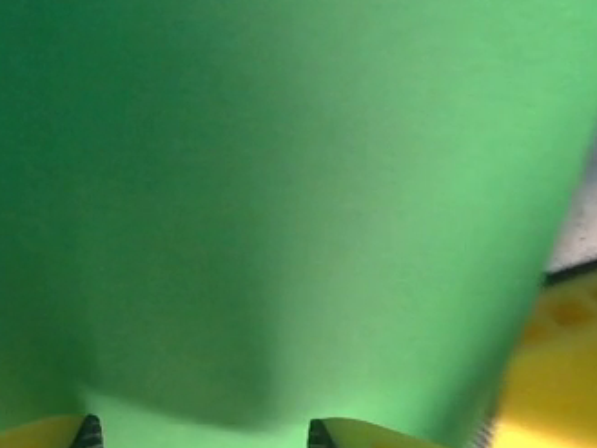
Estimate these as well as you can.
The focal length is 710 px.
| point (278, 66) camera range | 10.3 cm |
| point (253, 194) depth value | 10.7 cm |
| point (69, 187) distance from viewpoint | 9.2 cm |
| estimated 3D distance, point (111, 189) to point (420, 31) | 5.5 cm |
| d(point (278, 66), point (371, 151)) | 2.2 cm |
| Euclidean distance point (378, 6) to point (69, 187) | 5.4 cm |
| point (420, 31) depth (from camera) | 11.3 cm |
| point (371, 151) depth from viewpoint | 11.6 cm |
